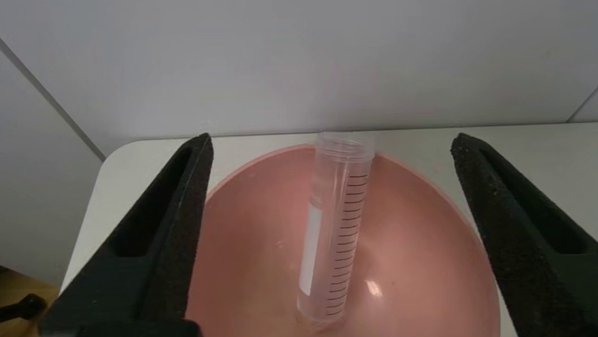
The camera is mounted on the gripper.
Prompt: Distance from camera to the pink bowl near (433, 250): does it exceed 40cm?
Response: No.

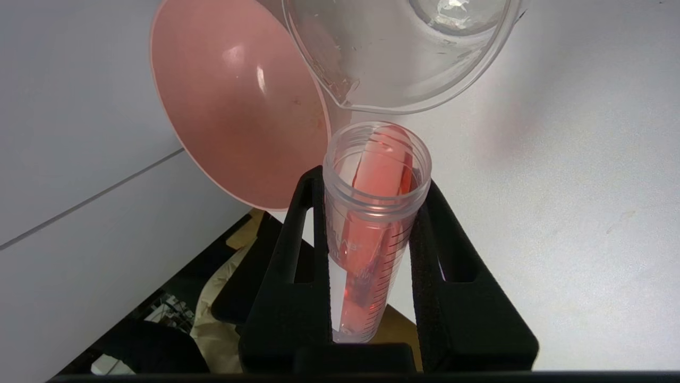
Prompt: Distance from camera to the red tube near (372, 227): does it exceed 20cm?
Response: No.

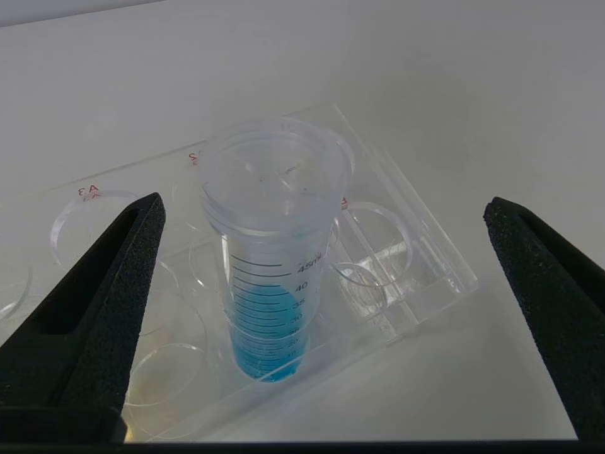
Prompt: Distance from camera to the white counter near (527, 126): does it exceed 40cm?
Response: No.

